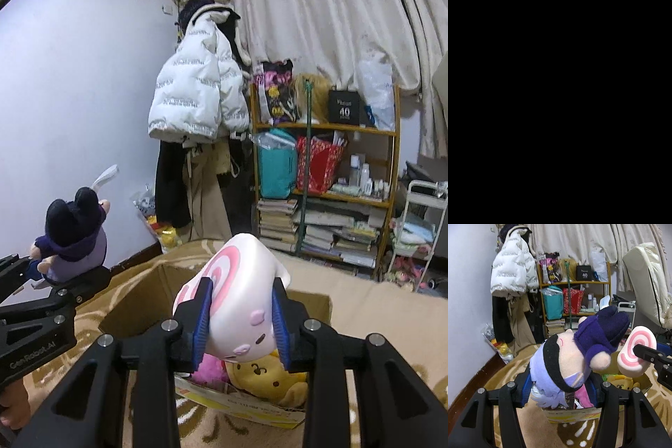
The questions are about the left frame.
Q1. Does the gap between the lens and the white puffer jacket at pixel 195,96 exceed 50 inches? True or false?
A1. False.

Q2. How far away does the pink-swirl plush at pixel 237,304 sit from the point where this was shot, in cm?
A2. 9.6 centimetres.

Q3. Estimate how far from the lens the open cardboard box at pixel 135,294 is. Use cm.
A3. 26.9 centimetres.

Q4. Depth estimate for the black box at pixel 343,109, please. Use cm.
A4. 74.5 centimetres.

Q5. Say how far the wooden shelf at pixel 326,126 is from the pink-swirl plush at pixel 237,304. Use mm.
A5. 962 millimetres.

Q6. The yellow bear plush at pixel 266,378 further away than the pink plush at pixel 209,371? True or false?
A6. False.

